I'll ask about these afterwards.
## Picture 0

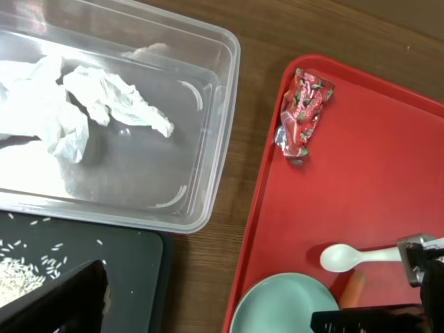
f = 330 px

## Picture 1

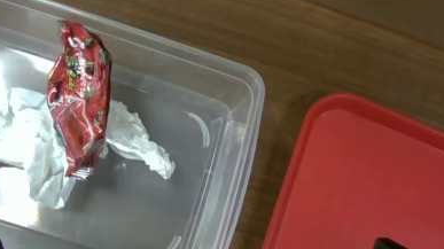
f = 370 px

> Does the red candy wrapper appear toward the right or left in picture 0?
Right
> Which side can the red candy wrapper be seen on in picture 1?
Left
